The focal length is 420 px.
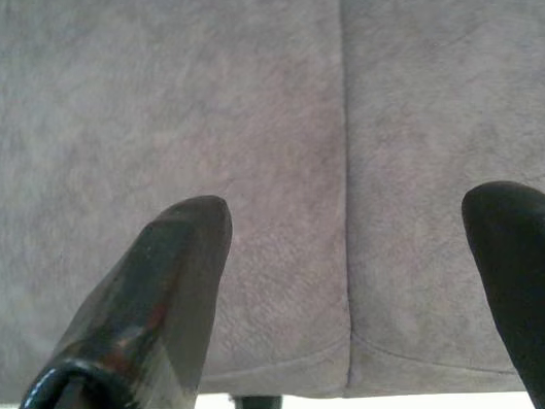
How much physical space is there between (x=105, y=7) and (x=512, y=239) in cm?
25.7

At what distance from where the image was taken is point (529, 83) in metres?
0.248

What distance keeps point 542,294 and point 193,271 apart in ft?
0.193

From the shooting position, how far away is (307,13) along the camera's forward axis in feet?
0.873

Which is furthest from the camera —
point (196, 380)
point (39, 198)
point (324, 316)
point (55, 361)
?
point (324, 316)

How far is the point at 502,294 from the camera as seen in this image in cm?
8.2

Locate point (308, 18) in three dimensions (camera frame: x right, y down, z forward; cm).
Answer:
(2.3, -11.9, 26.6)

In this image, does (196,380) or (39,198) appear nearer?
(196,380)

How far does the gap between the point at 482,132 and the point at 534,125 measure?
0.098 ft

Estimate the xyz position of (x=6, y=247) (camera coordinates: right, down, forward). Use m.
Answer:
(-0.155, 0.025, 0.245)

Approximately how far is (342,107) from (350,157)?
32mm

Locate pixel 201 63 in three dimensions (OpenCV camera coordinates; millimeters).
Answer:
(-42, -84, 252)

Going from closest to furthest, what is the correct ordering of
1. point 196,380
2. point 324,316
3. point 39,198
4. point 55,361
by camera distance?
point 55,361 → point 196,380 → point 39,198 → point 324,316

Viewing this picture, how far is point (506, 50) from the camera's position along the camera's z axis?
0.826 feet

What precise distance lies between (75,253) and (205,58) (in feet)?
0.457

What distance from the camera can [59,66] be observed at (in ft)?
0.806

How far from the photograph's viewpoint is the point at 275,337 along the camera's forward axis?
279 millimetres

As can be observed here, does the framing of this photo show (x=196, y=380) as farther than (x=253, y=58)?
No

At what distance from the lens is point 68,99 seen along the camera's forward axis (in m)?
0.244

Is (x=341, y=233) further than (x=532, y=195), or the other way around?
(x=341, y=233)

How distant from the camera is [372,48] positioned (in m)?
0.267

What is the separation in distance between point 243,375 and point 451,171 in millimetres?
192

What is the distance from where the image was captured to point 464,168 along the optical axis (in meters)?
0.255
